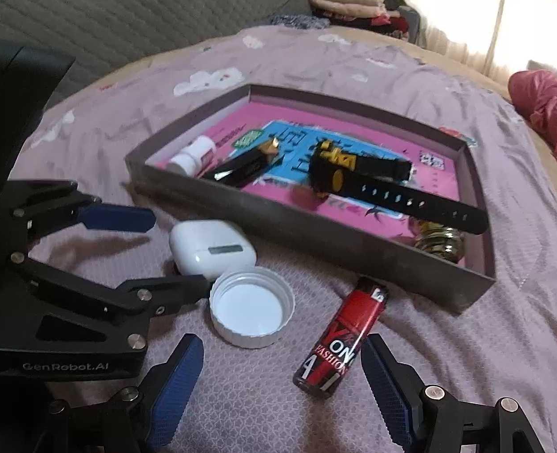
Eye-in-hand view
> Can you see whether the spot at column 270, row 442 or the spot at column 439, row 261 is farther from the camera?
the spot at column 439, row 261
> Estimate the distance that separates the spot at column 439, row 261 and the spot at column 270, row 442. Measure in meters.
0.135 m
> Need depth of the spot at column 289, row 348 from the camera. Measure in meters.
0.146 m
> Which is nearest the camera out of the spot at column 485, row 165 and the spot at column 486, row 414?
the spot at column 486, row 414
